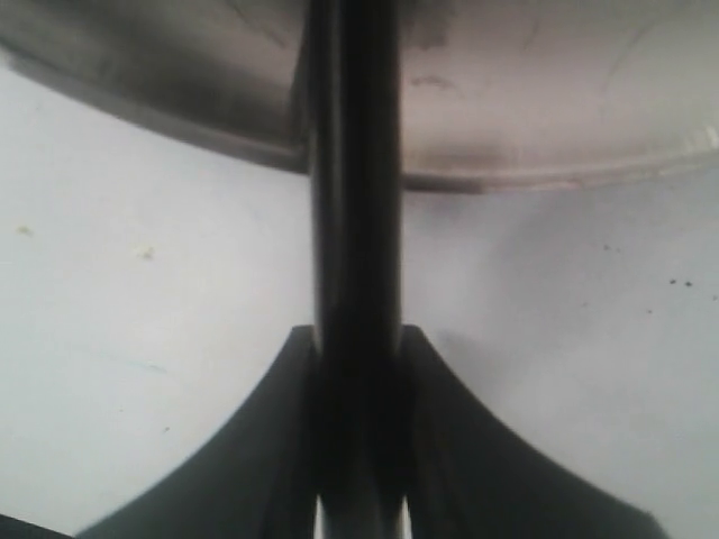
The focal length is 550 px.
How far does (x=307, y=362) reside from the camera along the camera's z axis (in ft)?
0.327

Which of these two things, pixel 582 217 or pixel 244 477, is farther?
pixel 582 217

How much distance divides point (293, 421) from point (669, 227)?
0.279ft

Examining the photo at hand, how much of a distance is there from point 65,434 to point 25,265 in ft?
0.196

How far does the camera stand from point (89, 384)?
0.149 metres

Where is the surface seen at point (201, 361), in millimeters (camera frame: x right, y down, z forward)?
(-40, 30, 143)

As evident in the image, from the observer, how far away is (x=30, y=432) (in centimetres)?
16.1

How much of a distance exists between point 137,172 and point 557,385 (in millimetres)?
112

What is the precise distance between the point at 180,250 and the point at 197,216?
0.010 metres

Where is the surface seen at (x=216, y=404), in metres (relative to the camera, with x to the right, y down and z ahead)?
(-0.039, 0.044, 0.152)

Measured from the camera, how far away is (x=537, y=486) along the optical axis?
0.065 m

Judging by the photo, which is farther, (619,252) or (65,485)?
(65,485)

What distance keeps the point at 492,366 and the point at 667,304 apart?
42 millimetres

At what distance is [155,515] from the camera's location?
0.060m

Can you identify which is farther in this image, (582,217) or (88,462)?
(88,462)

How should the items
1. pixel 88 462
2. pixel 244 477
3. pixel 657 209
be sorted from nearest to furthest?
pixel 244 477 → pixel 657 209 → pixel 88 462

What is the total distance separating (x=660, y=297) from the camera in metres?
0.122

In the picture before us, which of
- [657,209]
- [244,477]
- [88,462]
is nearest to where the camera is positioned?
[244,477]

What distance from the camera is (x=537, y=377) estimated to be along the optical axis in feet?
0.459

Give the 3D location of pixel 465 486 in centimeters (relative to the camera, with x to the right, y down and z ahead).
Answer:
(1.3, 2.9, 6.6)

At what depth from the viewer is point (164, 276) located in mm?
129

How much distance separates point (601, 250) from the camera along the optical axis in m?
0.117
